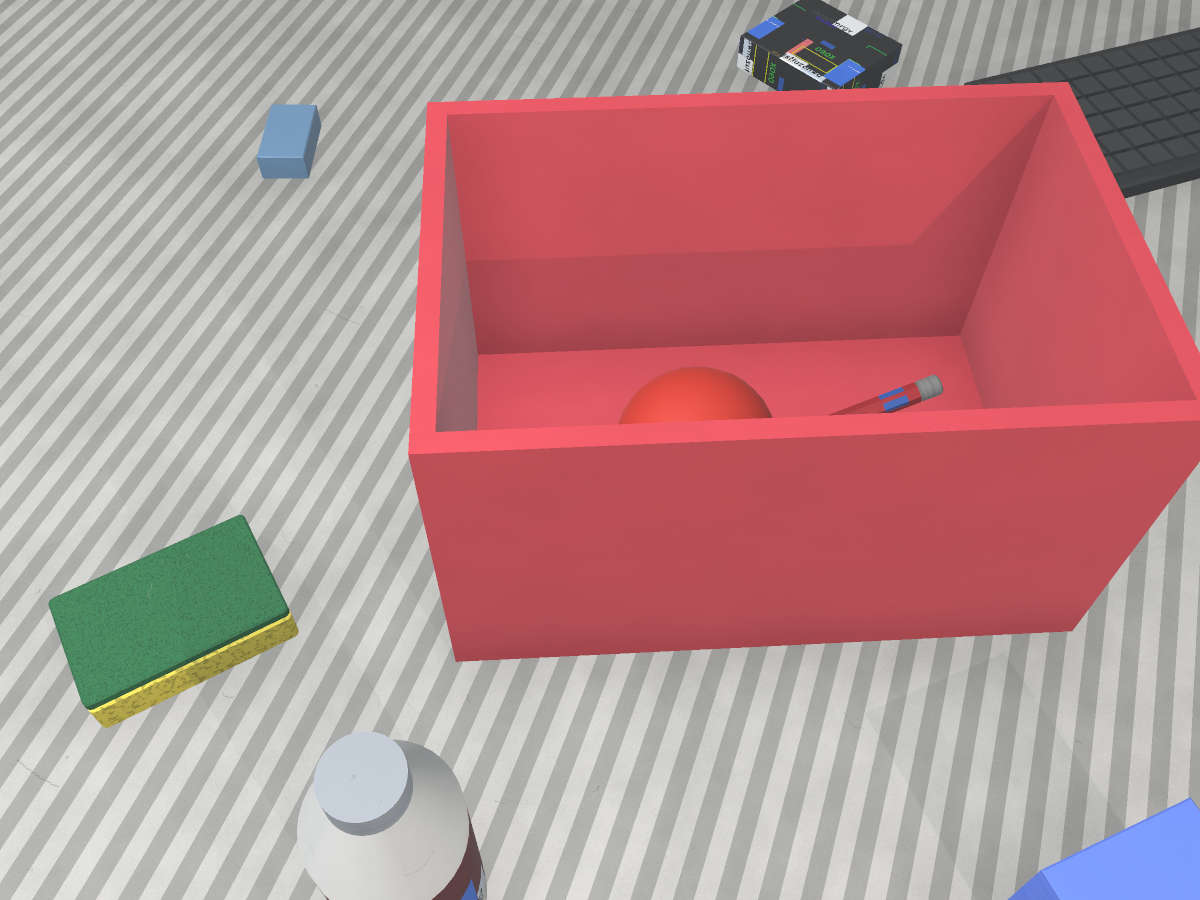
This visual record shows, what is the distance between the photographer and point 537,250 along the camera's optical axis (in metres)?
0.585

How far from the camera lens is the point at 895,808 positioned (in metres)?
0.498

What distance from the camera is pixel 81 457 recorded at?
1.995 ft

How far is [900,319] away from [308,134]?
1.308ft

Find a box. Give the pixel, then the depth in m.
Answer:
(817,50), 0.781 m

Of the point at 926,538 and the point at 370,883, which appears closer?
the point at 370,883

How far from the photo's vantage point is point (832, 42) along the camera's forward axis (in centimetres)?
78.7

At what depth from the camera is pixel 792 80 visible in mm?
780

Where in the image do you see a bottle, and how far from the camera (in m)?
(388,825), 0.362 m

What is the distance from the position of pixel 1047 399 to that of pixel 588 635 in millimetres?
249

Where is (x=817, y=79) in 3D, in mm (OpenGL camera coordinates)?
(147, 251, -763)

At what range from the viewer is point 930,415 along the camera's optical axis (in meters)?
0.412

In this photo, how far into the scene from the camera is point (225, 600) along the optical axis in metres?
0.527

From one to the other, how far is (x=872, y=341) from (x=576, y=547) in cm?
27.8

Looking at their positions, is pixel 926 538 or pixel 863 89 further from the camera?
pixel 863 89

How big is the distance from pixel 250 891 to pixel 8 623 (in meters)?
0.189

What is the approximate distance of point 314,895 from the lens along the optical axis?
1.560 feet

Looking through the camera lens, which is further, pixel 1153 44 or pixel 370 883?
pixel 1153 44

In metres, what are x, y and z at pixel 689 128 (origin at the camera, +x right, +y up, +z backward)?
(0.042, 0.151, -0.527)
